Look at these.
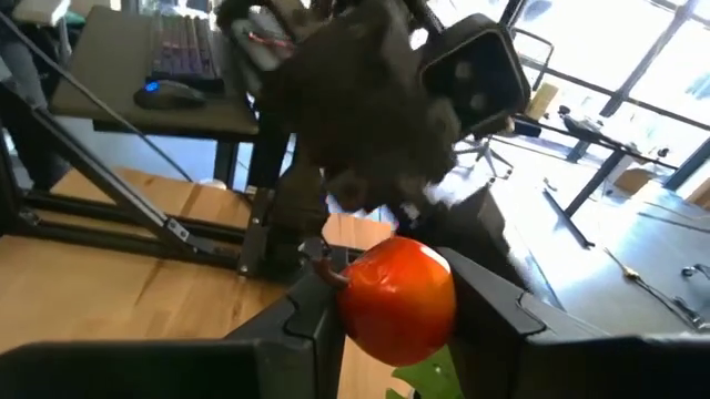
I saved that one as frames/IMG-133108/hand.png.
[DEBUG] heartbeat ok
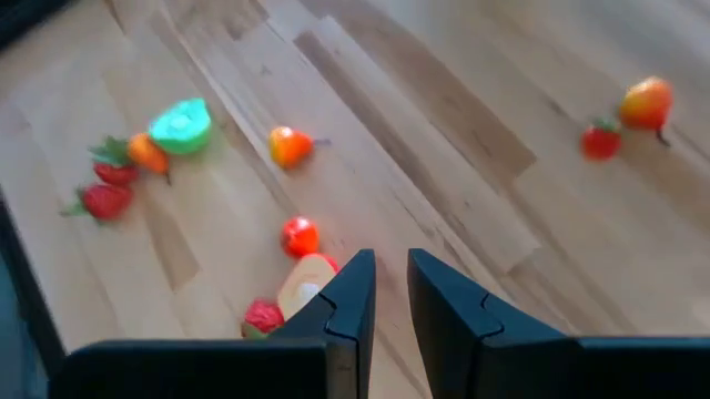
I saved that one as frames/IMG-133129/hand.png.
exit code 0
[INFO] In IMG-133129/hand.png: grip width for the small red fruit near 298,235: 3 cm
